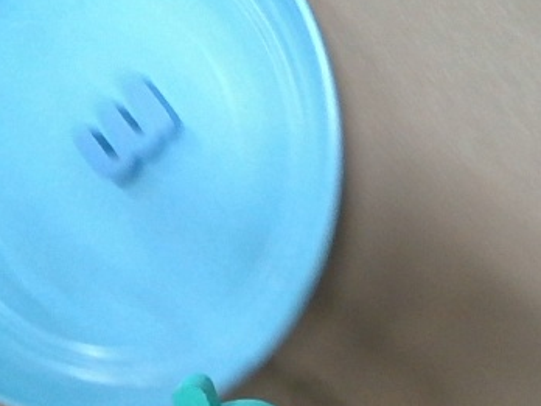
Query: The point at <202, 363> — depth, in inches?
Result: 8.3in
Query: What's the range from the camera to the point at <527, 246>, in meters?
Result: 0.195m
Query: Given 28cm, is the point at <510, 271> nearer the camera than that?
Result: Yes
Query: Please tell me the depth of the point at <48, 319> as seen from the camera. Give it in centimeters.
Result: 23.7cm
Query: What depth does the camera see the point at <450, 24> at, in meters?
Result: 0.196m
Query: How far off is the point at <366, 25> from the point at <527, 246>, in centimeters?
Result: 9.0cm
